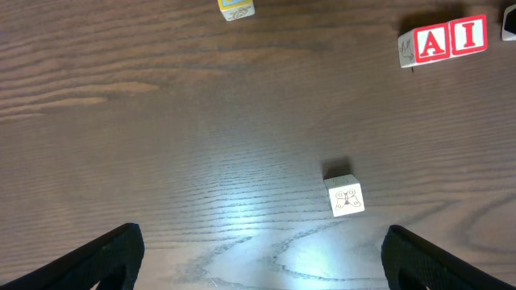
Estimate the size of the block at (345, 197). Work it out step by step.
True size ≈ 3.6 cm
Opposite edges: (340, 177), (349, 214)
Size in pixels = √((349 - 340)² + (214 - 177)²) = 38 px
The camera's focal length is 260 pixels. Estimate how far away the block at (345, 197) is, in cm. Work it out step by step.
Distance = focal length × true size / size in pixels = 260 × 3.6 / 38 = 24.6 cm
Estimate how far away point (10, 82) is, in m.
0.28
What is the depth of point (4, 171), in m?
0.30
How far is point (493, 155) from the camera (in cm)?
26.4
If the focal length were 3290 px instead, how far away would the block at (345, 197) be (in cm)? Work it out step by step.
Distance = focal length × true size / size in pixels = 3290 × 3.6 / 38 = 311.7 cm
